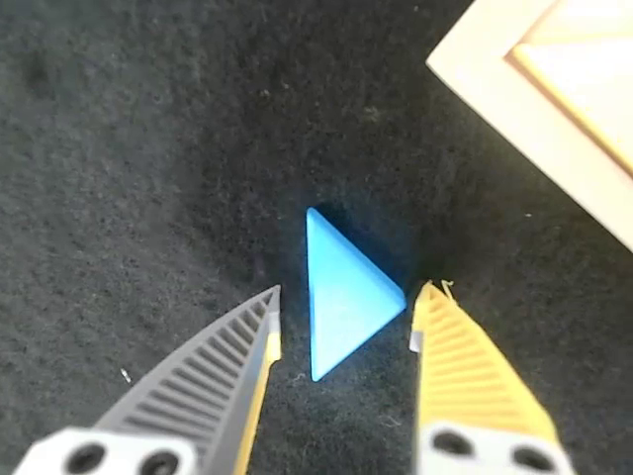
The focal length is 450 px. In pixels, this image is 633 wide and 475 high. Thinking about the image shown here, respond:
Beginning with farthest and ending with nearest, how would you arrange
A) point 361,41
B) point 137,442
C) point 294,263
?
1. point 294,263
2. point 361,41
3. point 137,442

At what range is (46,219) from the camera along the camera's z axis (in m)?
0.117

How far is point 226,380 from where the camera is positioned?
0.090 metres

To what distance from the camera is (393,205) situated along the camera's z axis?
10.7 cm

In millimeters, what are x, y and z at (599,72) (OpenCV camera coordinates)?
(61, -33, 93)

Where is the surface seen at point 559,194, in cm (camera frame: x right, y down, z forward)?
(5.8, -0.9, 10.4)

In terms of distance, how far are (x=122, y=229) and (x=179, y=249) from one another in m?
0.015

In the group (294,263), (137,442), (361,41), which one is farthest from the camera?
(294,263)

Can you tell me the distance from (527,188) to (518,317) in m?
0.034

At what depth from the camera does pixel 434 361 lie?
0.094 m

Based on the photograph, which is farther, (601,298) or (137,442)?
(601,298)

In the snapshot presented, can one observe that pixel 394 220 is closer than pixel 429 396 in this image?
No

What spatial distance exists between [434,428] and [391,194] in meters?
0.052

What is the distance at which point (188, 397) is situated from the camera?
0.280ft

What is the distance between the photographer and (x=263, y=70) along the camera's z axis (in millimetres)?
98

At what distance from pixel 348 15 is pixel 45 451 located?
9.5 cm

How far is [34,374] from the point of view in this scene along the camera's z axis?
137 mm

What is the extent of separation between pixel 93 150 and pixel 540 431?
0.360 ft

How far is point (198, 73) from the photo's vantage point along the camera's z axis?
99 mm

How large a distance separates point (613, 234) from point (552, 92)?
39 millimetres

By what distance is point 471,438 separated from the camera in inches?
2.92

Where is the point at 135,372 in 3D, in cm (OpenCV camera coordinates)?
(-5.0, 4.1, 13.3)
